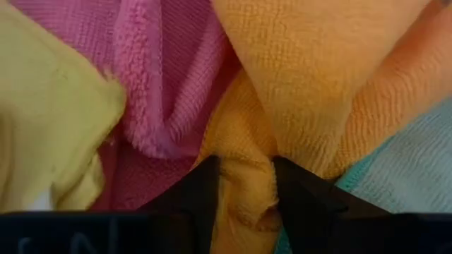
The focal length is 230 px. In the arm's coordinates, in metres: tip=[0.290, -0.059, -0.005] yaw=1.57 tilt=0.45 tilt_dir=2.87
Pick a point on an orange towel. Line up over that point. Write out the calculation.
Orange towel: at (346, 60)
Going straight down, the gripper lands at: (249, 168)
Error right in the picture ≈ 0.031 m
Error up in the picture ≈ 0.042 m
Picture right, in the arm's axes = (cos(yaw), sin(yaw)) = (cos(1.57), sin(1.57)) = (0.001, 1.000)
Picture up, in the arm's axes = (-sin(yaw), cos(yaw)) = (-1.000, 0.001)
Move = error right × picture right + error up × picture up = 0.031 × (0.001, 1.000) + 0.042 × (-1.000, 0.001) = (-0.042, 0.031) m
Target = tip + move = (0.290, -0.059) + (-0.042, 0.031) = (0.248, -0.028) m
Length of the move = √((-0.042)² + 0.031²) = 0.052 m
Already lined up (within 0.02 m)? 0.052 ≥ 0.02, so no
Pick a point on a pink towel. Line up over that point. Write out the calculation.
Pink towel: at (156, 39)
Going straight down, the gripper lands at: (249, 168)
Error right in the picture ≈ -0.042 m
Error up in the picture ≈ 0.056 m
Picture right, in the arm's axes = (cos(yaw), sin(yaw)) = (cos(1.57), sin(1.57)) = (0.001, 1.000)
Picture up, in the arm's axes = (-sin(yaw), cos(yaw)) = (-1.000, 0.001)
Move = error right × picture right + error up × picture up = -0.042 × (0.001, 1.000) + 0.056 × (-1.000, 0.001) = (-0.056, -0.042) m
Target = tip + move = (0.290, -0.059) + (-0.056, -0.042) = (0.234, -0.101) m
Length of the move = √((-0.056)² + (-0.042)²) = 0.070 m
Already lined up (within 0.02 m)? 0.070 ≥ 0.02, so no
